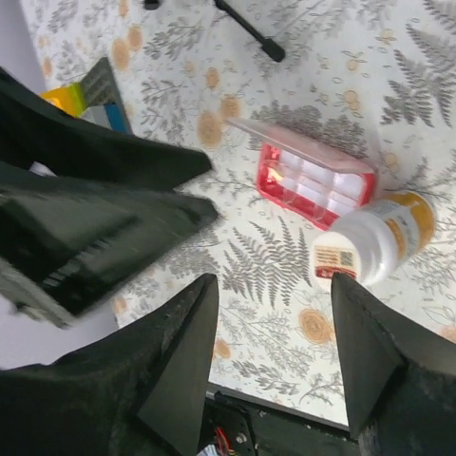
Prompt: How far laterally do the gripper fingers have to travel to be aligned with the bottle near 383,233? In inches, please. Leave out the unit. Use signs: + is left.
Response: -3

